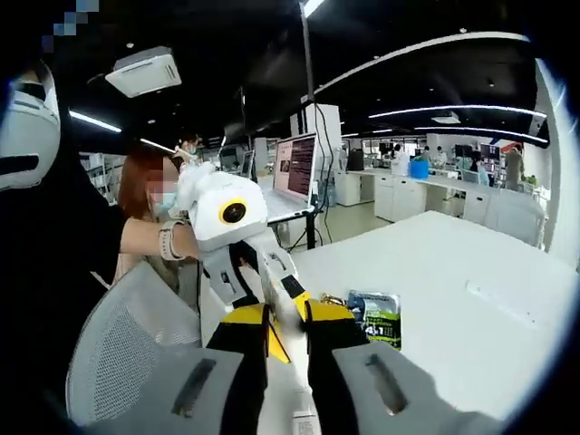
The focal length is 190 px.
How far off is the spot at pixel (133, 277) from whoever took this picture in cm?
Answer: The camera is 23.6 centimetres from the spot at pixel (133, 277).
Say the depth of the spot at pixel (298, 216). Give it in cm.
Answer: That's 57.8 centimetres.
Can you tell if the spot at pixel (328, 89) is more than 200 centimetres away from the camera? (Y/N)
Answer: Y
i need the depth for the spot at pixel (439, 147)
Give it in cm.
Answer: It's roughly 358.9 centimetres from the lens.
So how far away from us is the spot at pixel (231, 246) in this picture in cm?
Answer: Approximately 19.1 centimetres.
